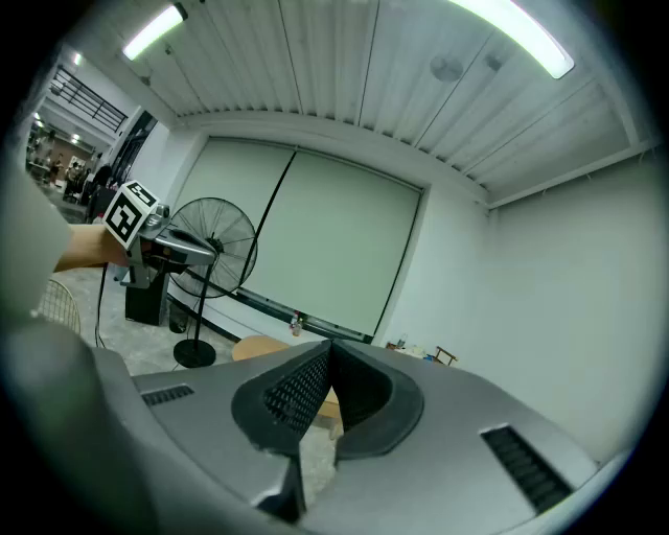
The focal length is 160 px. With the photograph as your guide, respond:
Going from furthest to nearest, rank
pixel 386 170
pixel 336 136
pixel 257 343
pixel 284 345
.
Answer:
1. pixel 386 170
2. pixel 336 136
3. pixel 284 345
4. pixel 257 343

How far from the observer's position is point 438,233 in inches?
61.87

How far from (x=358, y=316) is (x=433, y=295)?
881 millimetres

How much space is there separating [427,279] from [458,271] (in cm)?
44.9

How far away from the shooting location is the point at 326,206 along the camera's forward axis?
176.6cm

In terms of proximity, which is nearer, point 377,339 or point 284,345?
point 284,345

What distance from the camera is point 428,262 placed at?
5.136ft

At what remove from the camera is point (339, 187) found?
1.771 metres

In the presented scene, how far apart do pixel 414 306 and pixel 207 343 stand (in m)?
2.198

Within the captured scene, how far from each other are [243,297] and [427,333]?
223.8 cm

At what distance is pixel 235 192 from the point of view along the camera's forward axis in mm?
1751

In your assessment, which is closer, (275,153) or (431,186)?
(431,186)

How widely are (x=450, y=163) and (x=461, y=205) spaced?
53.1 cm

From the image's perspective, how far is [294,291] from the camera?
1.753 meters

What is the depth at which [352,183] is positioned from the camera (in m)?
1.775

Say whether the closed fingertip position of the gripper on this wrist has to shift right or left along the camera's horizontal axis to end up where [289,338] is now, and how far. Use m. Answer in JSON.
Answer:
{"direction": "left", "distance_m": 0.476}

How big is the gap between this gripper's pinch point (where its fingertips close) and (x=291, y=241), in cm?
175.0

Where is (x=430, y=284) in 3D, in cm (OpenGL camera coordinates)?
(104.1, -21.9, -156.0)

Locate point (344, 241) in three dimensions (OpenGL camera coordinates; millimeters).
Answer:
(111, 259, -1767)

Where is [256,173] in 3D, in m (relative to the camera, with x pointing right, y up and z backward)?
(-1.012, 1.180, -1.761)

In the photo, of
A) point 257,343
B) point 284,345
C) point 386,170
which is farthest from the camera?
point 386,170

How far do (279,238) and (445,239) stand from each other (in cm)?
191.2

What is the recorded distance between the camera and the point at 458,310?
5.093 ft

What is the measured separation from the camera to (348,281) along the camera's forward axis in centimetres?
176.5

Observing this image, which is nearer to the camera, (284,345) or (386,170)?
(284,345)

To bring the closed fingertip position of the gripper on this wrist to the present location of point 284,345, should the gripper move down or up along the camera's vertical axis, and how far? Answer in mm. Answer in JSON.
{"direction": "down", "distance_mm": 656}

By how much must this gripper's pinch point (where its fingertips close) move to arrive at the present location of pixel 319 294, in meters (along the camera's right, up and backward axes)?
(-0.166, -0.281, -1.652)
